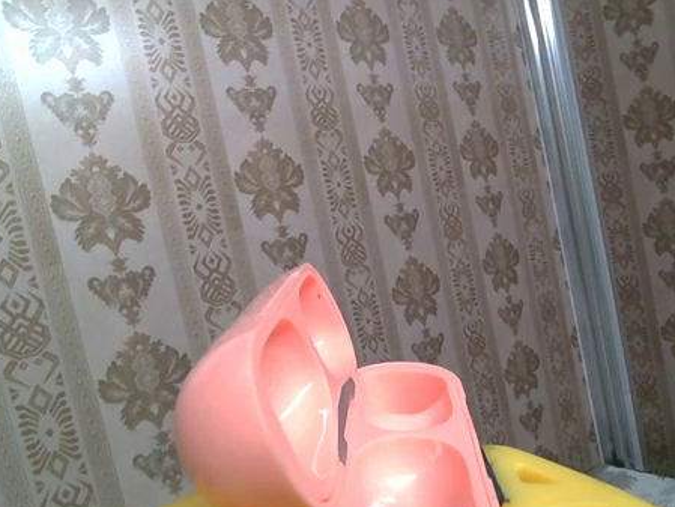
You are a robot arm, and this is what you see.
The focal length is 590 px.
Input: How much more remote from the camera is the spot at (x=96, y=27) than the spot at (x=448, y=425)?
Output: 37.4 cm.
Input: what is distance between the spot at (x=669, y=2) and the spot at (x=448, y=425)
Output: 71.6 cm.
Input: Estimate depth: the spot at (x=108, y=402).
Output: 44.1 cm.
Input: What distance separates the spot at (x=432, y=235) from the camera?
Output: 63.1 cm.
